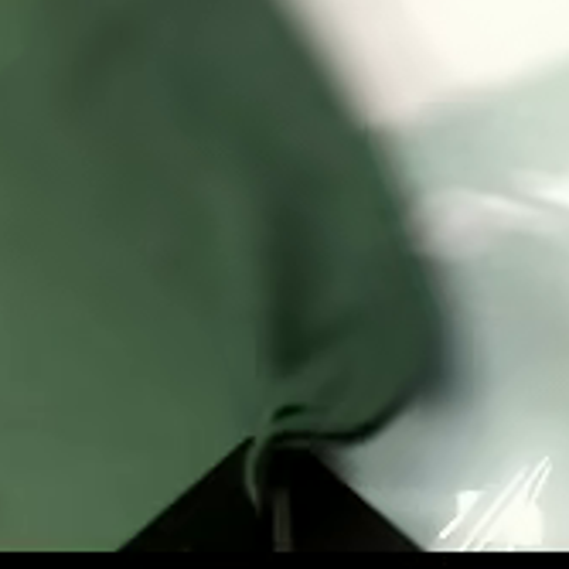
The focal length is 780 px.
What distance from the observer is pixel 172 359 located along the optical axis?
0.666 feet

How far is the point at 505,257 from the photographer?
148mm

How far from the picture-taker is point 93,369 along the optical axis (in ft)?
0.705

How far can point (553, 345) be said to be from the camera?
0.148m

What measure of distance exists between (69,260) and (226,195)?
55 millimetres

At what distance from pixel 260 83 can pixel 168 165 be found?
32 mm

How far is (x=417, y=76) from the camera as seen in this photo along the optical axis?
5.52 inches

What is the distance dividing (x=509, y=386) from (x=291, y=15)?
0.288ft

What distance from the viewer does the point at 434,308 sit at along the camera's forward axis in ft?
0.549

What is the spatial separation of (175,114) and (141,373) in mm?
70

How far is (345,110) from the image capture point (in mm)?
162

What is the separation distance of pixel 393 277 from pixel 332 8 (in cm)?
5.7

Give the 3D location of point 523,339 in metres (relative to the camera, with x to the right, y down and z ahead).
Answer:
(0.046, 0.011, 0.153)

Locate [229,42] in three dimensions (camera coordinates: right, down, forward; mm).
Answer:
(-12, -52, 171)

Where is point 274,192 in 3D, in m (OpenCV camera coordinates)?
(-0.002, -0.021, 0.176)

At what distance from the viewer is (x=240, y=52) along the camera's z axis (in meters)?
0.170

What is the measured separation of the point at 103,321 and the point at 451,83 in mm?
115

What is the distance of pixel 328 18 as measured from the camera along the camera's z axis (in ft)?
0.492
